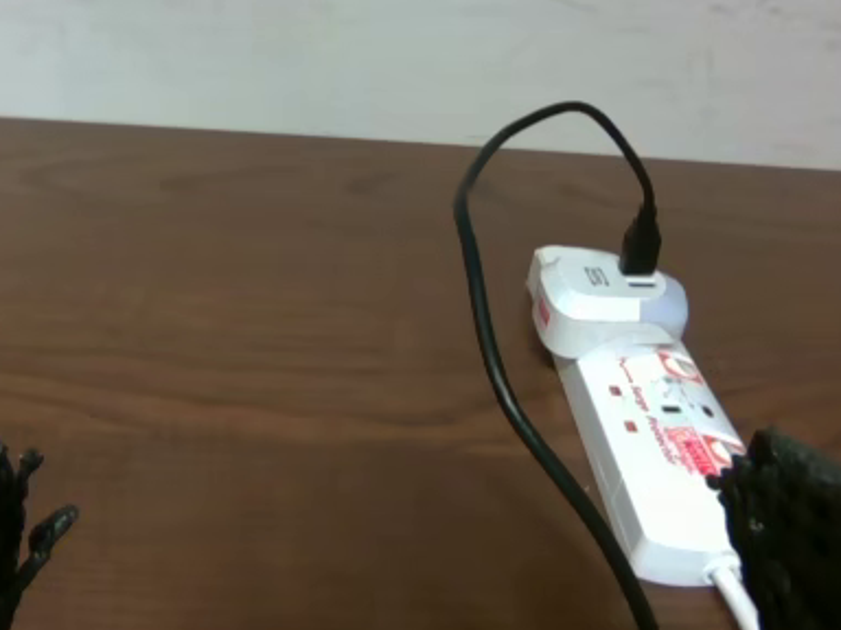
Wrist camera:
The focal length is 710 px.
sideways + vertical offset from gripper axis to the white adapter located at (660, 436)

right by 12.8 cm; down by 13.2 cm

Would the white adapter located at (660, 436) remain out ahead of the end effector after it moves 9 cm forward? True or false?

true

